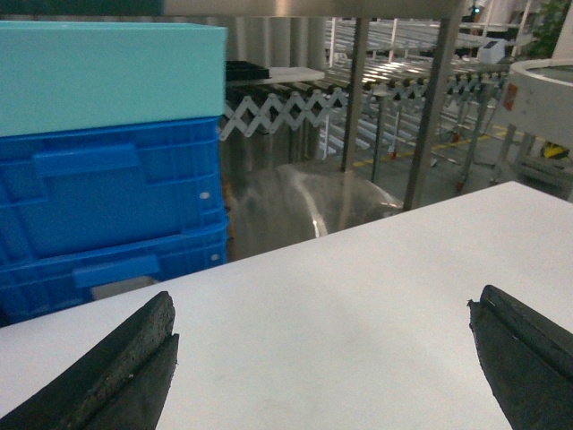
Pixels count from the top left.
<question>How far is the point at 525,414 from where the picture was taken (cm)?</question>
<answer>Around 8cm</answer>
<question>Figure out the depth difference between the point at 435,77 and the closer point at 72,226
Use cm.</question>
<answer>Around 49cm</answer>
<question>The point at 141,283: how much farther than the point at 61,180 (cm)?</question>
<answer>Around 10cm</answer>
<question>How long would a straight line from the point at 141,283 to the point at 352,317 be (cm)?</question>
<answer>Around 30cm</answer>
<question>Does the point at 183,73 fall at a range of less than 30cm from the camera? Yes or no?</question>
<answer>No</answer>
